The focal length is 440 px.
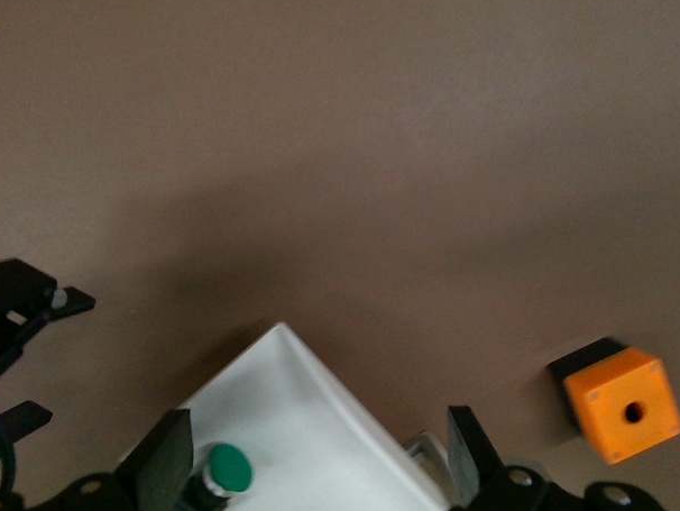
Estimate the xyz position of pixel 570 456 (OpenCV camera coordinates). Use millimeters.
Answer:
(242, 211, 446)

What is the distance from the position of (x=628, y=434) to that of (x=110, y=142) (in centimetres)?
51.7

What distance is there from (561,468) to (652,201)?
0.287 meters

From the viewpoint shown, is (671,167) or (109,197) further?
(671,167)

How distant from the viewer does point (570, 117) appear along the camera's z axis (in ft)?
1.271

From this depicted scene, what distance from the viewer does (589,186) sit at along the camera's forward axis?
15.74 inches

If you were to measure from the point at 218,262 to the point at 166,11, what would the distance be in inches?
8.26

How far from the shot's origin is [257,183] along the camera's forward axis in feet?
1.246

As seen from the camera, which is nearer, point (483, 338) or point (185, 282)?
point (185, 282)

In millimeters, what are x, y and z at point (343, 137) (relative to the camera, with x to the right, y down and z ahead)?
(4, -103, 378)

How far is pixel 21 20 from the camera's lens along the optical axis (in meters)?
0.348

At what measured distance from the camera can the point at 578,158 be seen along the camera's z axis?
39.4cm

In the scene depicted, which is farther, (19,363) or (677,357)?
(677,357)

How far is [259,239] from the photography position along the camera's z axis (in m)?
0.387

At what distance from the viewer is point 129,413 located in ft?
1.335

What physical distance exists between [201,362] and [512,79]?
14.94 inches

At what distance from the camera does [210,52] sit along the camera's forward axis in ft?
1.180

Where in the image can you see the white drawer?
(312, 421)
